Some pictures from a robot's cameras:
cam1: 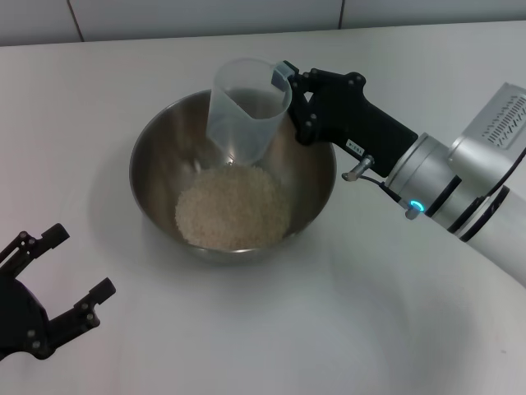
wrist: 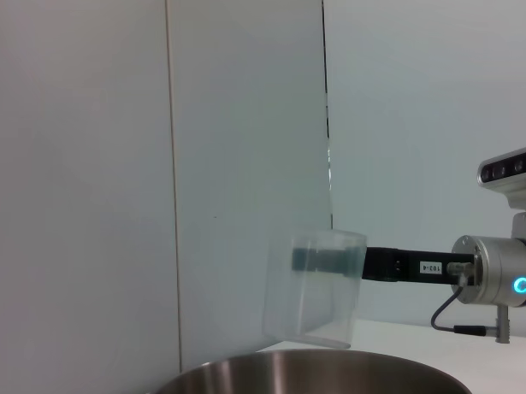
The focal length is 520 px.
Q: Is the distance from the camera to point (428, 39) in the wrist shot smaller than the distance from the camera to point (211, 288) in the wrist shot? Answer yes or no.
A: no
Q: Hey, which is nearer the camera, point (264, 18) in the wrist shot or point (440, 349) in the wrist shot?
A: point (440, 349) in the wrist shot
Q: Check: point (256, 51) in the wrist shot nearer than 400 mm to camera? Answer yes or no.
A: no
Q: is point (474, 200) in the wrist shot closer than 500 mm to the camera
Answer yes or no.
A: no
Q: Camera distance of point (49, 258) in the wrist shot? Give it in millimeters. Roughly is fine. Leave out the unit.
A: 549
